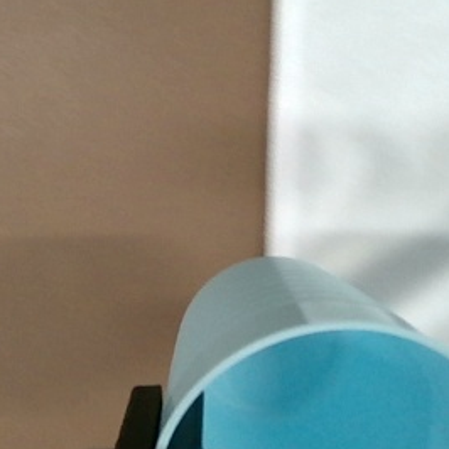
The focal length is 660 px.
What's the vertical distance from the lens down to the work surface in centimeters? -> 27.6 cm
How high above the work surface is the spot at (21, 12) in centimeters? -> 0.0 cm
